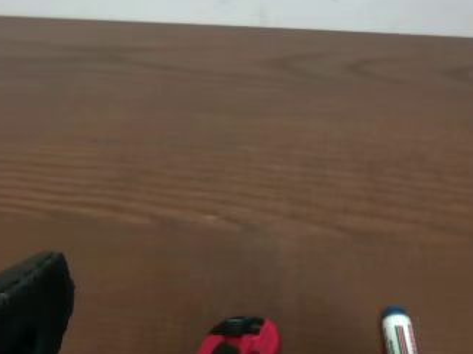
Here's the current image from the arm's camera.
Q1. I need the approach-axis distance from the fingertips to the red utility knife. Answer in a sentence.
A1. The along-axis distance from the fingertips to the red utility knife works out to 91 millimeters.

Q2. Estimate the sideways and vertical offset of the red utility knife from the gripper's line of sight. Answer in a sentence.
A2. Lining up the fingers on the red utility knife means moving them 23 millimeters left and 142 millimeters down.

